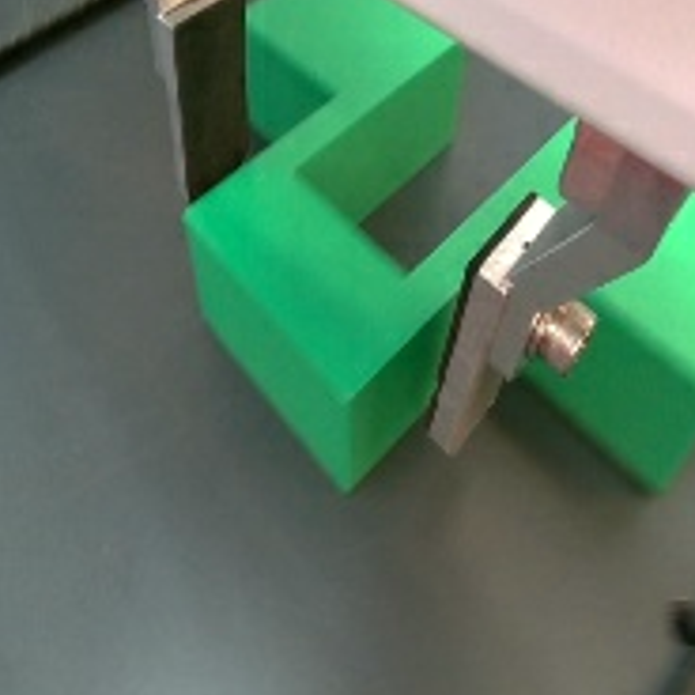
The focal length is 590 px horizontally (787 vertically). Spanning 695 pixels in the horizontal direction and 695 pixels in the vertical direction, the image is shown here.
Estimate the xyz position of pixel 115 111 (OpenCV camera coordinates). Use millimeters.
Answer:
(-89, -68, 222)

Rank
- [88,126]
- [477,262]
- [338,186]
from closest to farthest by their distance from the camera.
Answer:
[477,262]
[338,186]
[88,126]

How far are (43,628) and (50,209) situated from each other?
0.113 metres

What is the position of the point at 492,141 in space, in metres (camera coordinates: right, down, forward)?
(0.049, -0.053, 0.213)

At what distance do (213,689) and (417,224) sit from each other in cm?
12.1

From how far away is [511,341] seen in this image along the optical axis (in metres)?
0.116

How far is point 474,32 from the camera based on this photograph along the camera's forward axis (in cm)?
7.3

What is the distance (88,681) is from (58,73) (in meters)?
0.191

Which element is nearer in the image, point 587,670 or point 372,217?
point 587,670

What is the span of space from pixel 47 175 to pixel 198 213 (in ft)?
0.294

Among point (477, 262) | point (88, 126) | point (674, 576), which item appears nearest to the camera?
point (477, 262)

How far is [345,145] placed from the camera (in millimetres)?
170

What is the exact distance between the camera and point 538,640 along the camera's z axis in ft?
0.422

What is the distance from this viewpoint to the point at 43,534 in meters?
0.136

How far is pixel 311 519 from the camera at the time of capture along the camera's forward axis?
14.1 centimetres

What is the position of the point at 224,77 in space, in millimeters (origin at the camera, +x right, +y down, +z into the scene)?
(-33, -54, 159)

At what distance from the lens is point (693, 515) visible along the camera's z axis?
0.474ft

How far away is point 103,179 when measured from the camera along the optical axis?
0.202 meters

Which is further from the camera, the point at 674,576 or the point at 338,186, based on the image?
the point at 338,186

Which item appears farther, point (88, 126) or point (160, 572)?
point (88, 126)

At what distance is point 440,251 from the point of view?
143 millimetres

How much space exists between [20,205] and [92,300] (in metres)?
0.049

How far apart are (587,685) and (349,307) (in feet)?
0.255
